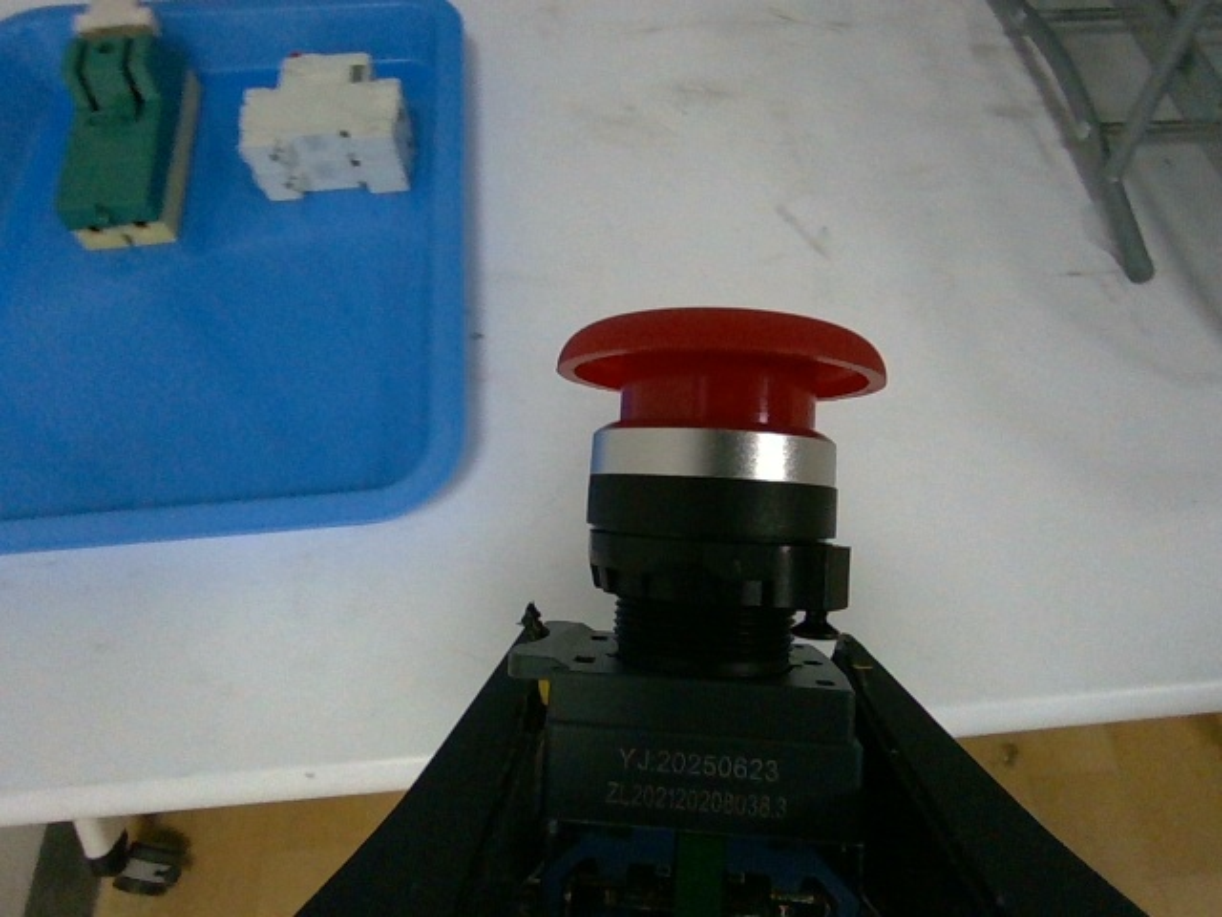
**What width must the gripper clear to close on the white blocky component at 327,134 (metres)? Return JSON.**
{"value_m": 0.080}

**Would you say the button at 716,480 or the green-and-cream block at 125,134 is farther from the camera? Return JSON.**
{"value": "green-and-cream block"}

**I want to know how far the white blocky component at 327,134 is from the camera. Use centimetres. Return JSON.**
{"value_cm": 36.9}

